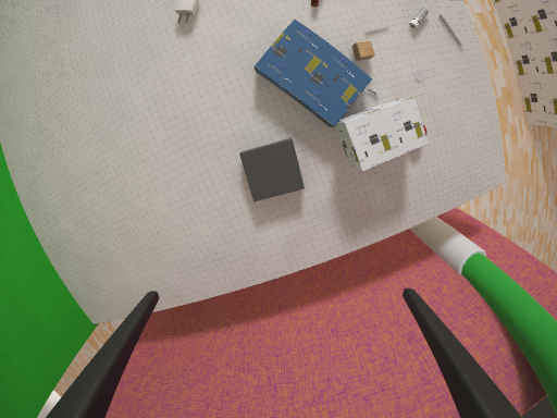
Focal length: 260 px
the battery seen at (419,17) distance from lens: 0.299m
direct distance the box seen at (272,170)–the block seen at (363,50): 0.231m
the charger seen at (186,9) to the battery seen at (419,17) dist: 0.377m
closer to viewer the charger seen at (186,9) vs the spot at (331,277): the charger seen at (186,9)
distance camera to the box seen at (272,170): 0.372m
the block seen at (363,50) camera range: 0.315m
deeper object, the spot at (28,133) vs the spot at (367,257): the spot at (367,257)
